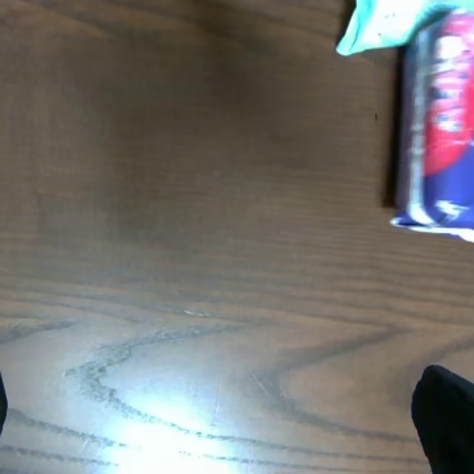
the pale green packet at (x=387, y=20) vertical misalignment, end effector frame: up 78 mm
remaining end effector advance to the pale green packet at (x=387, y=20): 253 mm
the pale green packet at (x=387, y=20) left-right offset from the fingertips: right 122 mm
